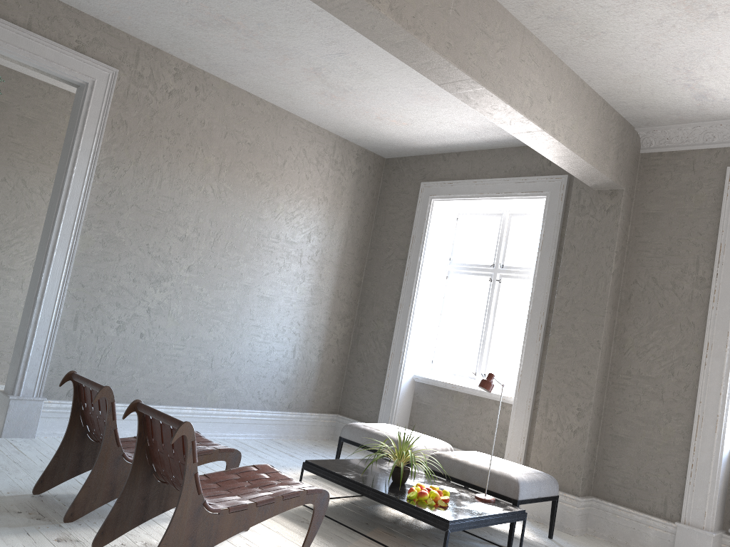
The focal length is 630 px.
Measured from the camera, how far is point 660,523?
4618 millimetres

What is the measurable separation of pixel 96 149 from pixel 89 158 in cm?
9

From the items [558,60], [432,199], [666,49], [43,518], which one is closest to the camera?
[43,518]

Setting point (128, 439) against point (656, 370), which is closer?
point (128, 439)

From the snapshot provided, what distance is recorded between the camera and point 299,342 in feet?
21.9

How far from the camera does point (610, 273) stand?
5084mm

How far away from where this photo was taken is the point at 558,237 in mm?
5661

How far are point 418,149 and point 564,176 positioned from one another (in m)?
1.78

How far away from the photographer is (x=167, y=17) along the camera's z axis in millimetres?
4754

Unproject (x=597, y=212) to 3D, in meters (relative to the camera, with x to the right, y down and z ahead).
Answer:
(1.71, -0.51, 5.27)

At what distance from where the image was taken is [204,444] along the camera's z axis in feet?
13.2

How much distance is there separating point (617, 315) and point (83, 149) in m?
4.49

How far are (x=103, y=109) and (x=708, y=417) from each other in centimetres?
519

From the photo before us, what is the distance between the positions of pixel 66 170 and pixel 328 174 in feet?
8.78

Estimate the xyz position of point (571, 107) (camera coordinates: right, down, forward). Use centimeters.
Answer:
(126, -116, 444)

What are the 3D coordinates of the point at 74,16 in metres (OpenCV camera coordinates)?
(-2.46, -1.99, 4.89)

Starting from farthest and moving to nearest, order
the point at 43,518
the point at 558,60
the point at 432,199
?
the point at 432,199 → the point at 558,60 → the point at 43,518

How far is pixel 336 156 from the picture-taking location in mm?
6887

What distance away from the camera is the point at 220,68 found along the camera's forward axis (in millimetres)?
5567

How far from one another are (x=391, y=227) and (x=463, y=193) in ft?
3.35

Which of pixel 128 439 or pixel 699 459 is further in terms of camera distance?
pixel 699 459

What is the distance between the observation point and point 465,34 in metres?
3.54

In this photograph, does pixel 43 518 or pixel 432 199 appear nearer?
pixel 43 518
